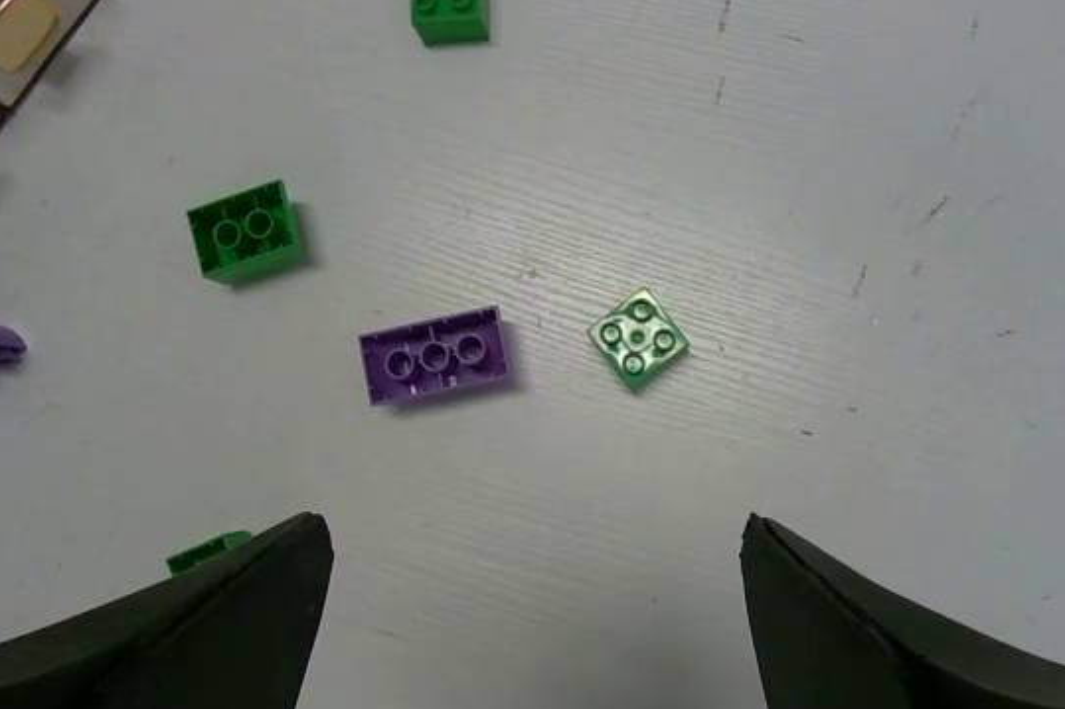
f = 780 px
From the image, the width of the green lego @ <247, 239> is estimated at 4.7 cm.
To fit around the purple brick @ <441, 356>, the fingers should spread 3.2 cm.
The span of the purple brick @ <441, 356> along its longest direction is 6.3 cm.
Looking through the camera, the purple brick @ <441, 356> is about 34.1 cm away.
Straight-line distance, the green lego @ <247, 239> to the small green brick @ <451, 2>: 13.9 cm.
